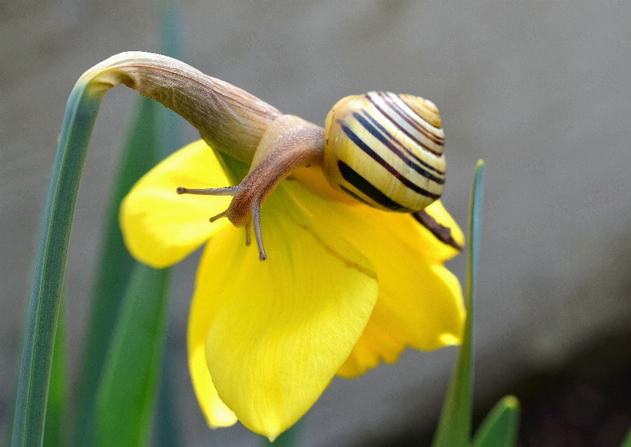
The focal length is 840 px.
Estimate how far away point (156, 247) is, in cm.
14.8
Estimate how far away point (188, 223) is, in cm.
14.8
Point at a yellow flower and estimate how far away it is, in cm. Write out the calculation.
Location: (291, 293)
Endpoints: (128, 246), (459, 333)
Apparent size = √((459 - 128)² + (333 - 246)²) = 342 px
True size ≈ 5.4 cm
Distance from the camera = focal length · true size / apparent size = 840 · 5.4 / 342 = 13.3 cm
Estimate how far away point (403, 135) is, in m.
0.118
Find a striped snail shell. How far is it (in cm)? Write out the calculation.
Location: (386, 149)
Endpoints: (329, 111), (442, 189)
Apparent size = √((442 - 329)² + (189 - 111)²) = 137 px
True size ≈ 1.9 cm
Distance from the camera = focal length · true size / apparent size = 840 · 1.9 / 137 = 11.6 cm
